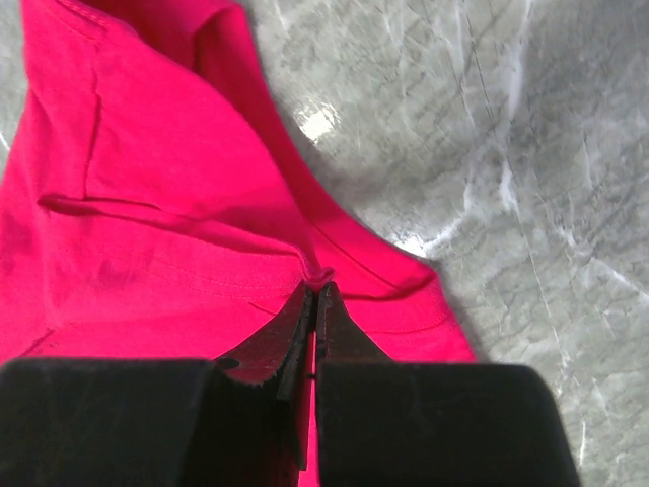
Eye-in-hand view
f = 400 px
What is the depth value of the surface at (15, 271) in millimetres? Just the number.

246

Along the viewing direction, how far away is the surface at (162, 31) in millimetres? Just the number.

168

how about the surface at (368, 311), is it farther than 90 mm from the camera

Yep

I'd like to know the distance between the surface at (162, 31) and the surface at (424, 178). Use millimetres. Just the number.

128

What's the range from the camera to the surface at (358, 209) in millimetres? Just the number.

186

